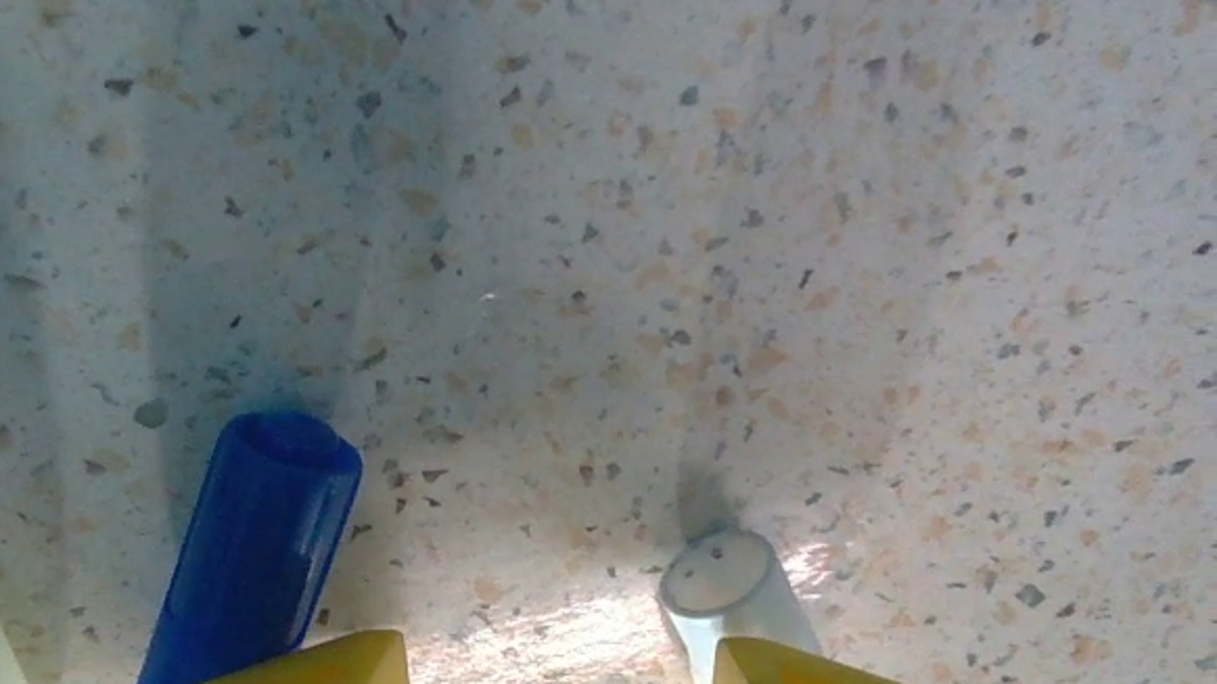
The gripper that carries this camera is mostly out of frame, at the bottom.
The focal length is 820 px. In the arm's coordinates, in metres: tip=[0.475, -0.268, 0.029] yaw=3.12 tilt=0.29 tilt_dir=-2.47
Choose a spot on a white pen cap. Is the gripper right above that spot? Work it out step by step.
White pen cap: pixel (737, 588)
Spot straight below the gripper: (538, 619)
Error right in the image ≈ 0.026 m
Error up in the image ≈ 0.004 m
Image right, in the arm's axes = (cos(yaw), sin(yaw)) = (cos(3.12), sin(3.12)) = (-1.000, 0.022)
Image up, in the arm's axes = (-sin(yaw), cos(yaw)) = (-0.022, -1.000)
Move = error right × image right + error up × image up = 0.026 × (-1.000, 0.022) + 0.004 × (-0.022, -1.000) = (-0.026, -0.003) m
Target = tip + move = (0.475, -0.268) + (-0.026, -0.003) = (0.449, -0.271) m
Length of the move = √((-0.026)² + (-0.003)²) = 0.026 m
Lined up (within 0.02 m)? 0.026 ≥ 0.02, so no
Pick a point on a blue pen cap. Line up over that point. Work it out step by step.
Blue pen cap: pixel (258, 551)
Spot straight below the gripper: (538, 619)
Error right in the image ≈ -0.031 m
Error up in the image ≈ 0.018 m
Image right, in the arm's axes = (cos(yaw), sin(yaw)) = (cos(3.12), sin(3.12)) = (-1.000, 0.022)
Image up, in the arm's axes = (-sin(yaw), cos(yaw)) = (-0.022, -1.000)
Move = error right × image right + error up × image up = -0.031 × (-1.000, 0.022) + 0.018 × (-0.022, -1.000) = (0.031, -0.019) m
Target = tip + move = (0.475, -0.268) + (0.031, -0.019) = (0.506, -0.287) m
Length of the move = √(0.031² + (-0.019)²) = 0.036 m
Lined up already (within 0.02 m)? 0.036 ≥ 0.02, so no
